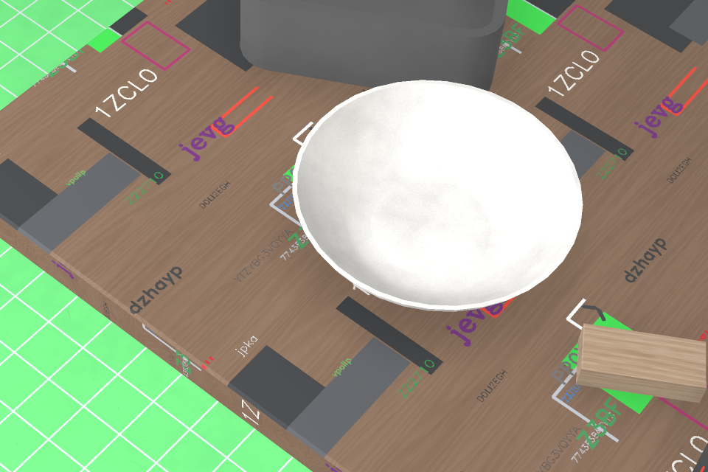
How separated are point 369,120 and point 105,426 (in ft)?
2.919

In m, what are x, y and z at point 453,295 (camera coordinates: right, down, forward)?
(0.062, 0.037, 0.934)

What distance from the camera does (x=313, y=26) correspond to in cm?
100.8

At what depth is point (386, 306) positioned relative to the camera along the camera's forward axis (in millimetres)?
938

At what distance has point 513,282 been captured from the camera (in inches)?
36.59

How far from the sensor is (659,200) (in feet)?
3.290

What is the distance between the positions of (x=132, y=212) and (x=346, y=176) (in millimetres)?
141

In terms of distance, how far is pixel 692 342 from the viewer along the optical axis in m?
0.914

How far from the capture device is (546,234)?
951 millimetres

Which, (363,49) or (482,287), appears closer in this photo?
(482,287)

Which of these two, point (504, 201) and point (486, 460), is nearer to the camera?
point (486, 460)

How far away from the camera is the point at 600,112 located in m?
1.046

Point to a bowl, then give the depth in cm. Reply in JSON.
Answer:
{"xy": [437, 195], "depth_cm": 98.8}

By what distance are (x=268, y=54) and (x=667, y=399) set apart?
1.179 ft

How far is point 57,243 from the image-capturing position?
37.38 inches

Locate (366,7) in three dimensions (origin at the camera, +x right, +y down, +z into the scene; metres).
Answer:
(0.009, -0.166, 1.088)

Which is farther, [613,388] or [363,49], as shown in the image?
[363,49]

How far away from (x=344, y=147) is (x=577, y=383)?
21.6cm
